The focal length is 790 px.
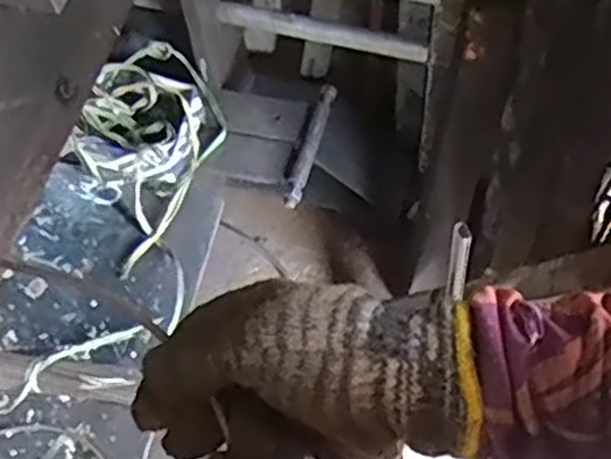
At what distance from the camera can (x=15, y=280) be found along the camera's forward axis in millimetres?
1060

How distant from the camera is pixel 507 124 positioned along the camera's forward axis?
3.455 feet

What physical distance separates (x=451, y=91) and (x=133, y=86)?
1.475 feet

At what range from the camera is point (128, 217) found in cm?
106.9

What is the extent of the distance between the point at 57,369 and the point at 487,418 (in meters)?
0.732

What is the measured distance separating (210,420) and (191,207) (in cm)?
70.6

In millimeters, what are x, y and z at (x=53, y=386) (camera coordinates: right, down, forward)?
(-300, 188, 959)

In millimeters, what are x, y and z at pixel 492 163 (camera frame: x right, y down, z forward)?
(275, -98, 1148)

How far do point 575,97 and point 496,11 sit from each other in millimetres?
173

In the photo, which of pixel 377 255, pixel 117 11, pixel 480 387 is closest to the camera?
pixel 480 387

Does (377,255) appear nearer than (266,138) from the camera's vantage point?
No

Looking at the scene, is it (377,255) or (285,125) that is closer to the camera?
(285,125)

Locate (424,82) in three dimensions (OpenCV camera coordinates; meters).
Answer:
(0.185, -0.229, 1.215)

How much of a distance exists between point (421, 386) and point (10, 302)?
0.817 meters

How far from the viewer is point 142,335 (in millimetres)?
990

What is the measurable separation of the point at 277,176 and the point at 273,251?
0.424 m

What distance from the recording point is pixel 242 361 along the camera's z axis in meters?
0.358

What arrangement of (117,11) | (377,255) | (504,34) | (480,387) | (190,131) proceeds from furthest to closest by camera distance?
(377,255), (190,131), (504,34), (117,11), (480,387)

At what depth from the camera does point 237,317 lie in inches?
15.52

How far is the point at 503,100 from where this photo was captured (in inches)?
40.83

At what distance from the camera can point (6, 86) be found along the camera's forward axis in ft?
1.899

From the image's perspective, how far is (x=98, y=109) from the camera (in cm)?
107.7
